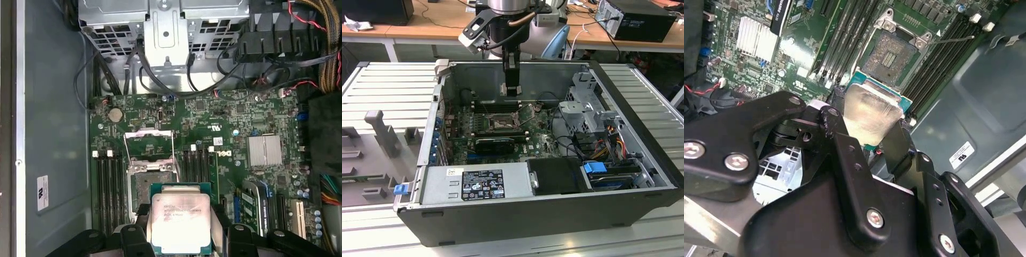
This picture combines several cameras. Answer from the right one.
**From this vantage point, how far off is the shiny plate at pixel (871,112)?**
5.7 in

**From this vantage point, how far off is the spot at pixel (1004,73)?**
8.5 in

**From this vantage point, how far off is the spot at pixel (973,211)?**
3.7 in

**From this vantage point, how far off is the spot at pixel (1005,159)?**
6.8 in

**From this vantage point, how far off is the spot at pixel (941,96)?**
11.7 in

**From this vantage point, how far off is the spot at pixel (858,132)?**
6.1 in

